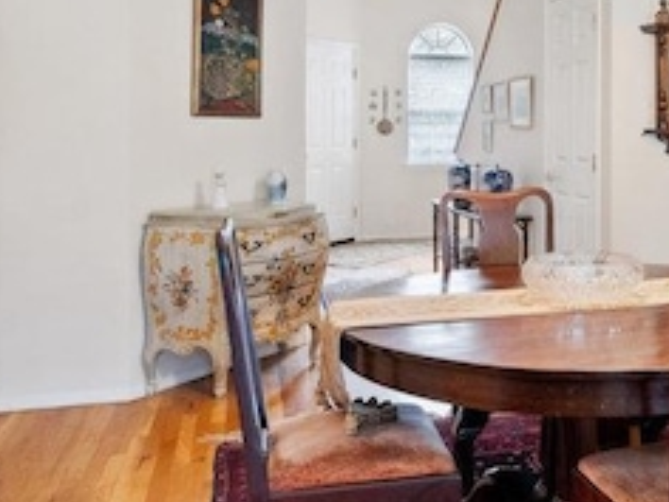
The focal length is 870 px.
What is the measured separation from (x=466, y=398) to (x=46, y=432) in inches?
101

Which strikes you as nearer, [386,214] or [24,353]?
[24,353]

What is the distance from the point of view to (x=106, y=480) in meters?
3.31

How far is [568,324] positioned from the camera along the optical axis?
1947 mm

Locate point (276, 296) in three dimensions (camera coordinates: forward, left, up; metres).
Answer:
(4.21, 0.23, -0.20)

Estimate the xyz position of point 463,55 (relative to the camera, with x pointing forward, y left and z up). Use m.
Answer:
(9.81, -1.47, 2.24)

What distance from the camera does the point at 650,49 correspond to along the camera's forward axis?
175 inches

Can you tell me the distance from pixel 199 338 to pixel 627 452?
262 centimetres

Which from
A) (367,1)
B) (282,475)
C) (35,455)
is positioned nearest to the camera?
(282,475)

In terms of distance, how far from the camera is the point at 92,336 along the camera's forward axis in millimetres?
4231

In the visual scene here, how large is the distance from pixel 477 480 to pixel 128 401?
6.86 ft

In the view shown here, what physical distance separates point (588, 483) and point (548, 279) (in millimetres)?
647

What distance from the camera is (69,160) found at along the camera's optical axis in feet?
13.6

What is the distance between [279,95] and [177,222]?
102cm

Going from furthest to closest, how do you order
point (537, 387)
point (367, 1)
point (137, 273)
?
point (367, 1) → point (137, 273) → point (537, 387)

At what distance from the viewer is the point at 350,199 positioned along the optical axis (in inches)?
381

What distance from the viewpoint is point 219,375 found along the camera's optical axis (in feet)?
13.9

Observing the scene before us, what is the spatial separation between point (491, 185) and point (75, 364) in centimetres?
366

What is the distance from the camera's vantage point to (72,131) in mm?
4124

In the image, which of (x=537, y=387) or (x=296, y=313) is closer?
(x=537, y=387)

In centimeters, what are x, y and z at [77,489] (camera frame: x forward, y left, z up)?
(325, 79, -76)

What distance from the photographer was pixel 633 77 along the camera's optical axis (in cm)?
447

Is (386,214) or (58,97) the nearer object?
(58,97)
